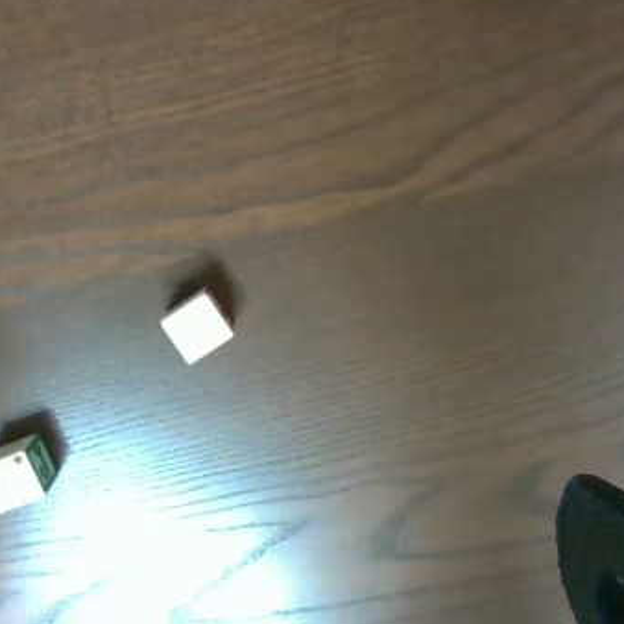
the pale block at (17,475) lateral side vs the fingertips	Left
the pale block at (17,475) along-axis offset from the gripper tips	19.6 centimetres
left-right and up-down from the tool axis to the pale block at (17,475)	13.7 centimetres left / 15.9 centimetres down
